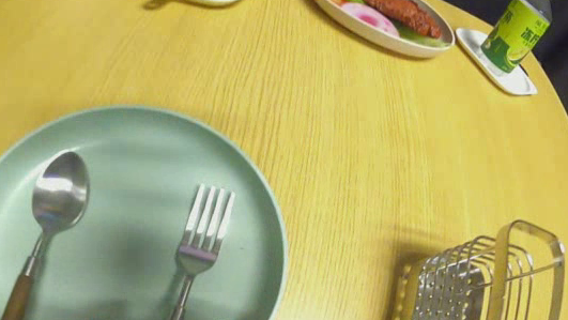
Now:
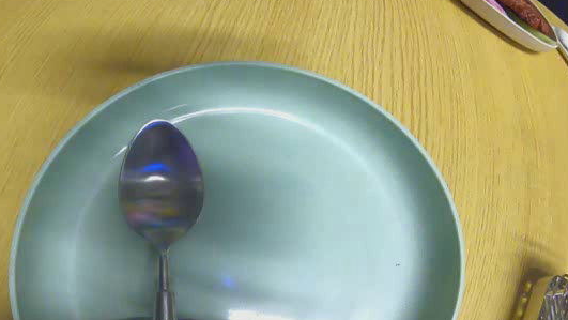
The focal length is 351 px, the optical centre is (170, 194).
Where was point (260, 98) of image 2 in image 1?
[129, 135]
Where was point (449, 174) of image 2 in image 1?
[299, 178]
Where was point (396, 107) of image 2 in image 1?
[249, 130]
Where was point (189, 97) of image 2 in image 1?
[78, 139]
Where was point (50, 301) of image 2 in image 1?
out of view
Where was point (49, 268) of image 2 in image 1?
out of view
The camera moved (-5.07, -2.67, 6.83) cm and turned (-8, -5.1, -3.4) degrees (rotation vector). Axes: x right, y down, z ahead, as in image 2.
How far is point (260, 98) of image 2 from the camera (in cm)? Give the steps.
Same point in image 1: (129, 135)
Lens distortion: too large to triangulate
Depth by eye ≈ 17.3 cm
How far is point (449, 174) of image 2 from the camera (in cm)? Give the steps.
Same point in image 1: (299, 178)
Lens distortion: too large to triangulate
Depth by eye ≈ 16.0 cm
